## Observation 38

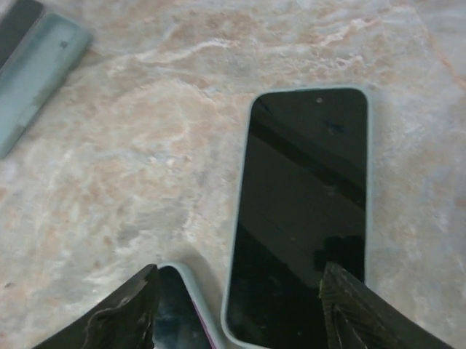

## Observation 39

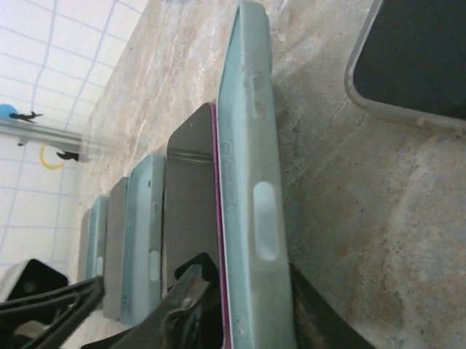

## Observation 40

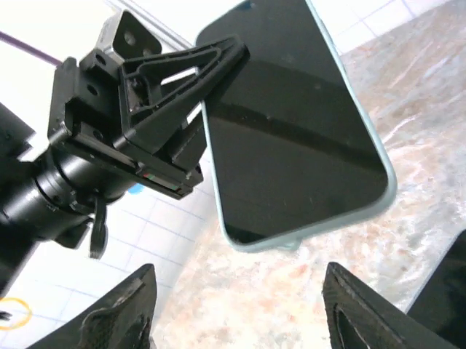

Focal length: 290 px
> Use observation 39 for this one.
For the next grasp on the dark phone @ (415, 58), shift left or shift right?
Right.
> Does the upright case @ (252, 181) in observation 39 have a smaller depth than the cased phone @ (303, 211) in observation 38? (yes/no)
Yes.
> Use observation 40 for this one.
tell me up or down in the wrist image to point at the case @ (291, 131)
Up.
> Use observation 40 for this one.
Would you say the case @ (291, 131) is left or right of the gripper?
Right.
